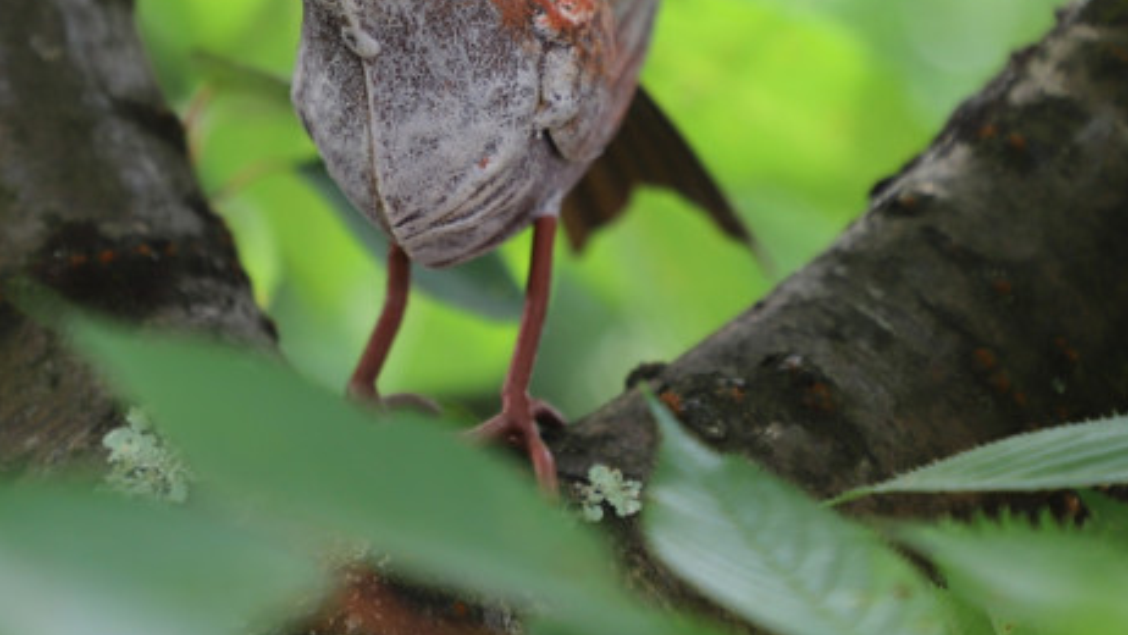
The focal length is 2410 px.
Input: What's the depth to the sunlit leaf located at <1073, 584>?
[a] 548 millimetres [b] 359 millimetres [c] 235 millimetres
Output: [b] 359 millimetres
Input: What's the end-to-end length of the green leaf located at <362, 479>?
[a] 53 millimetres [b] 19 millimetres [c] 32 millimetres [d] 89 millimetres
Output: [d] 89 millimetres
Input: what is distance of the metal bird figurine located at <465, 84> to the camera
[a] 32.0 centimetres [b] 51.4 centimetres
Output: [b] 51.4 centimetres
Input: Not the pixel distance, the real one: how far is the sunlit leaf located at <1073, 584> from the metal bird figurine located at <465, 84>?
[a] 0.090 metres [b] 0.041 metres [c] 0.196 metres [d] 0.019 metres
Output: [c] 0.196 metres
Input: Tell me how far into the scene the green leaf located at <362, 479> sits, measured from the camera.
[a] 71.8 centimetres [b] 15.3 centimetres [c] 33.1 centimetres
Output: [c] 33.1 centimetres
